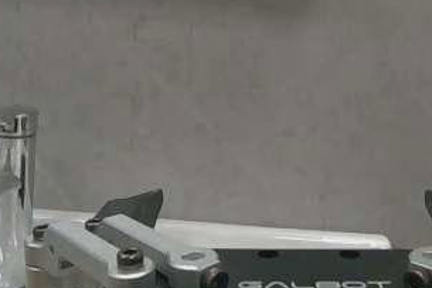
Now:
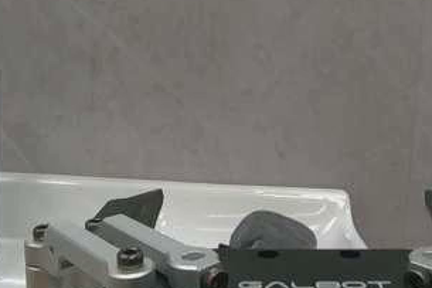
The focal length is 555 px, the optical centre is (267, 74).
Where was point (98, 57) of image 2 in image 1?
[139, 95]
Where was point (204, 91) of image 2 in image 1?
[244, 131]
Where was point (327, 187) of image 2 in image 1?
[368, 233]
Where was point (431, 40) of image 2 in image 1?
out of view
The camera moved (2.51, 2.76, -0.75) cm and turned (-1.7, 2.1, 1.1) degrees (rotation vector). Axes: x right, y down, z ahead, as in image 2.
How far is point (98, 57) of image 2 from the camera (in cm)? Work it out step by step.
In image 1: (139, 95)
Lens distortion: small
Without the rotation = (139, 95) rotated by (1.7, -2.1, -1.1) degrees = (118, 81)
Disparity in y = 81 - 57 = 24 px
Pixels from centre = 81 - 74 = 7 px
Depth = (focal length * move down - pixels from centre * move ahead) / disparity = (555 * 2.76 - 7 * (-0.75)) / 24 = (1531.8 - (-5.25)) / 24 = 1537.05 / 24 = 64.0 cm
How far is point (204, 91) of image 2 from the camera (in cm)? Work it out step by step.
In image 1: (244, 131)
Lens distortion: small
Without the rotation = (244, 131) rotated by (1.7, -2.1, -1.1) degrees = (225, 115)
Disparity in y = 115 - 91 = 24 px
Pixels from centre = 115 - 74 = 41 px
Depth = (focal length * move down - pixels from centre * move ahead) / disparity = (555 * 2.76 - 41 * (-0.75)) / 24 = (1531.8 - (-30.75)) / 24 = 1562.55 / 24 = 65.1 cm
